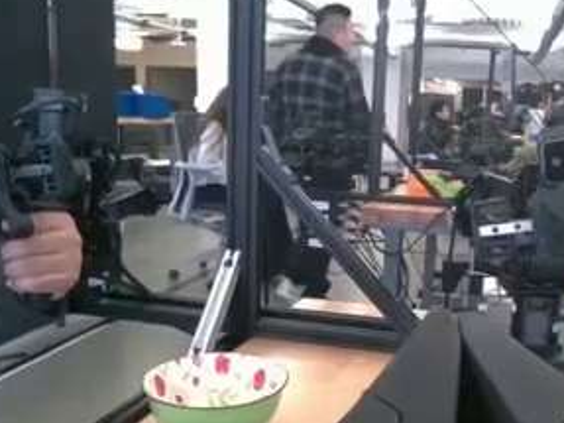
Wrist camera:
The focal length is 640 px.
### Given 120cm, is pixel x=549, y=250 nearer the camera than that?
yes

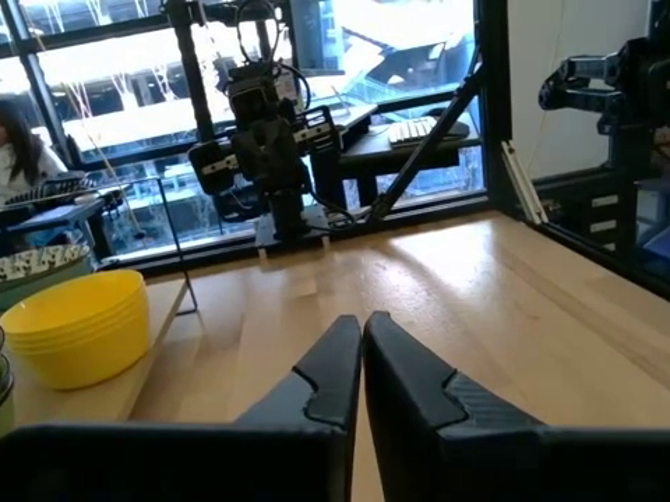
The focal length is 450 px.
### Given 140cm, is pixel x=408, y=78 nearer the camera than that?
no

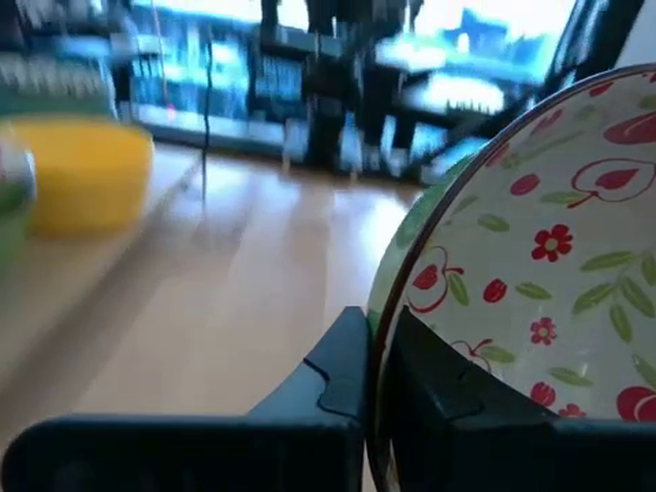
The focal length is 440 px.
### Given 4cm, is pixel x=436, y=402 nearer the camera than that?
no

